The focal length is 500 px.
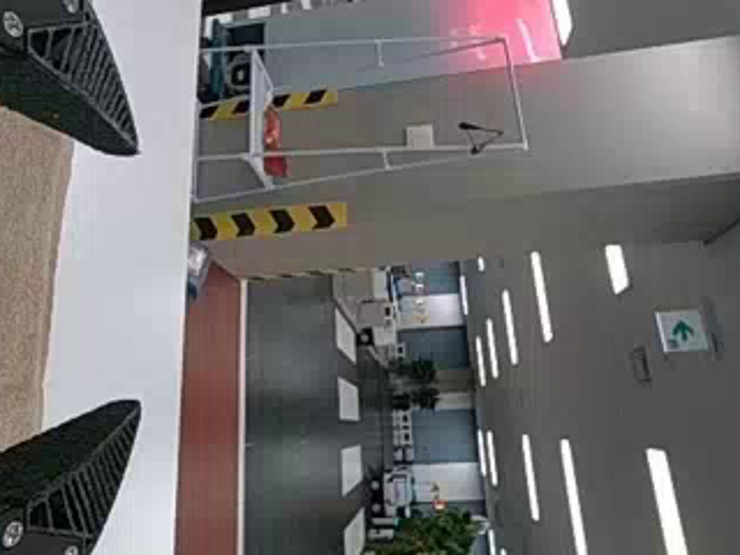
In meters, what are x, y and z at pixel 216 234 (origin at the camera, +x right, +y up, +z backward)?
(-0.745, 0.207, -2.378)

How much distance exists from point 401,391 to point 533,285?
19.801 ft

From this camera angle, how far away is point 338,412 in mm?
6472

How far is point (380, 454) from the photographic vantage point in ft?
35.60

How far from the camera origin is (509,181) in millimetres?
2230

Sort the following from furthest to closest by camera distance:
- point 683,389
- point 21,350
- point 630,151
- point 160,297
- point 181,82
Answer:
point 683,389, point 630,151, point 181,82, point 160,297, point 21,350

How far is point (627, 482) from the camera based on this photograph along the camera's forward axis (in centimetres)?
428.2

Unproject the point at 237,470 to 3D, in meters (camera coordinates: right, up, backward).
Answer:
(-0.775, -1.122, -2.865)

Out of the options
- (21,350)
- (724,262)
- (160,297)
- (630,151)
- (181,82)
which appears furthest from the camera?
(724,262)

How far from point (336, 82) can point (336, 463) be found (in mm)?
4801

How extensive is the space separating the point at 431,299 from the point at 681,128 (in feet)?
33.27

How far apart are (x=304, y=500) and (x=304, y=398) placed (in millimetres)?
883

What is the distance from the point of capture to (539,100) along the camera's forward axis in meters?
2.32

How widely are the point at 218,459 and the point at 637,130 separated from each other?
256.0cm

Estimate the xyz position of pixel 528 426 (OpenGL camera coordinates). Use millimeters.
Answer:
(2480, -2354, -8091)

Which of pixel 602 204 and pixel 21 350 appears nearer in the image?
pixel 21 350

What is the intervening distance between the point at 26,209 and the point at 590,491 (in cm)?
594.1

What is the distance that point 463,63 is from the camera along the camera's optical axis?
242.0 centimetres

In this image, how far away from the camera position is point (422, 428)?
12.29 metres

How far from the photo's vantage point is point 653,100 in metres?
2.26

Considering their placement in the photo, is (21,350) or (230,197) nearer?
(21,350)

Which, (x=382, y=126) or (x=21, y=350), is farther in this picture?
(x=382, y=126)

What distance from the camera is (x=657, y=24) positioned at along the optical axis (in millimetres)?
3194
